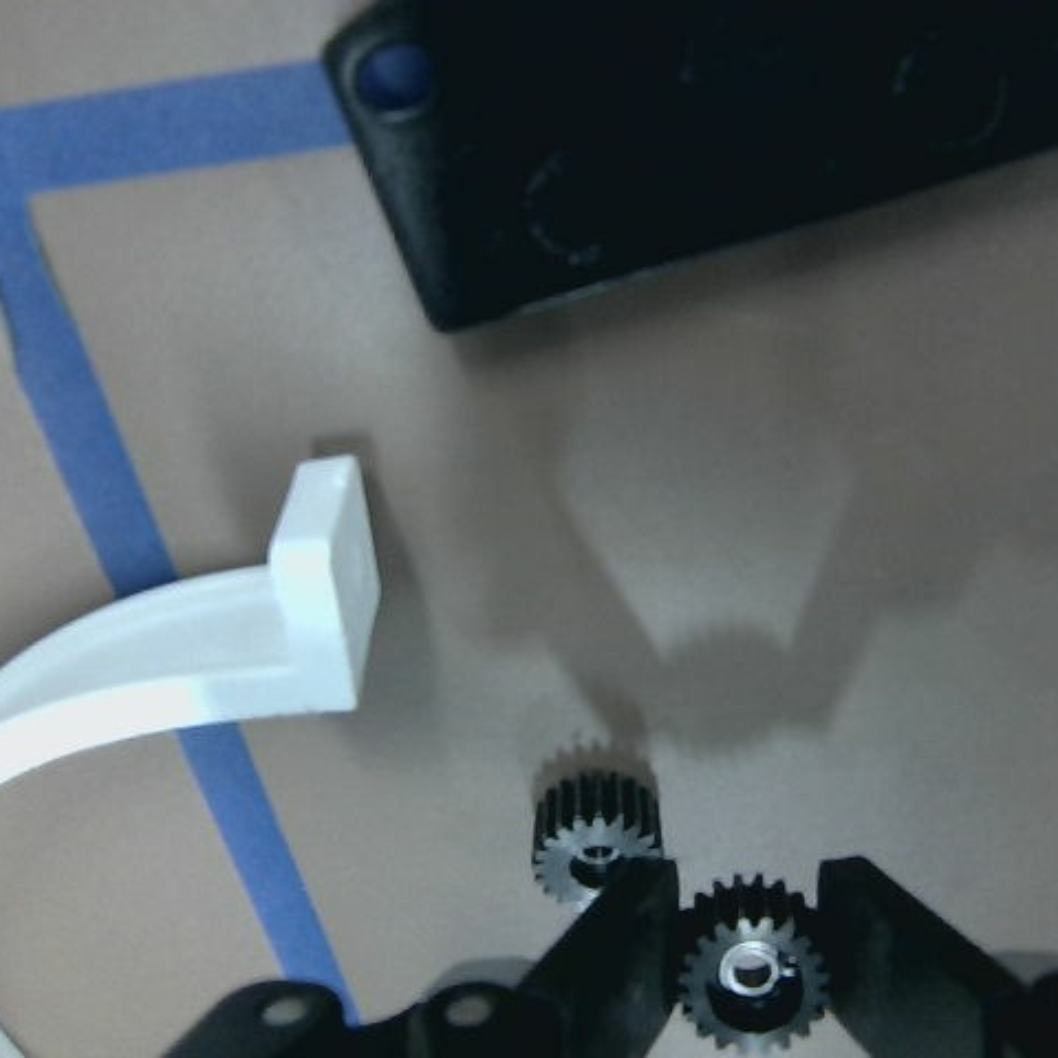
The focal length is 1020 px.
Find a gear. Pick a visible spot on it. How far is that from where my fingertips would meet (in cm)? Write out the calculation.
Where the fingertips would meet: at (744, 899), depth ≈ 16.0 cm
Gear: at (598, 821), depth ≈ 16.1 cm
Ahead = object depth - fingertip depth = 16.1 - 16.0 = 0.1 cm
Right of the fingertips ≈ -2.3 cm
Down from the fingertips ≈ -1.2 cm
Distance = √(ahead² + right² + down²) = √(0.1² + (-2.3)² + (-1.2)²) = 2.6 cm
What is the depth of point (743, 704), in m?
0.17
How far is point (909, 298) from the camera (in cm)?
13.7
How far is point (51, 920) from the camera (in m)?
0.17
